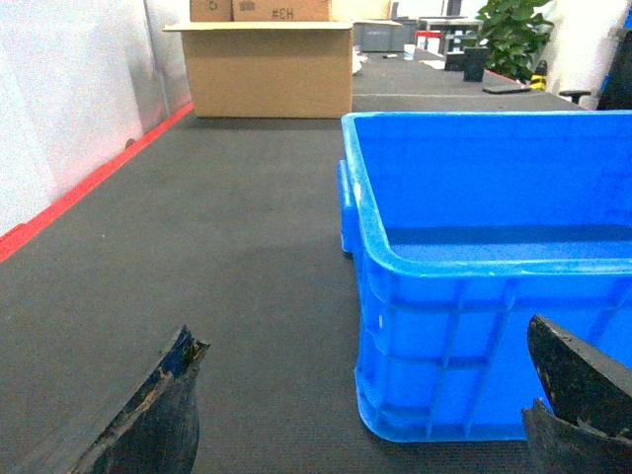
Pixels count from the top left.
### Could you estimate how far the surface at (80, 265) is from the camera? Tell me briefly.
51.3 centimetres.

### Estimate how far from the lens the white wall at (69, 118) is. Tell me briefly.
The depth is 74.3 centimetres.

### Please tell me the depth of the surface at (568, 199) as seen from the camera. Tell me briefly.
Roughly 53.9 centimetres from the viewpoint.

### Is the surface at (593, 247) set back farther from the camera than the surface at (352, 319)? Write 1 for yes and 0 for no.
1

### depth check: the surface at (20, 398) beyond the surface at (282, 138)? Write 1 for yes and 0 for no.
0

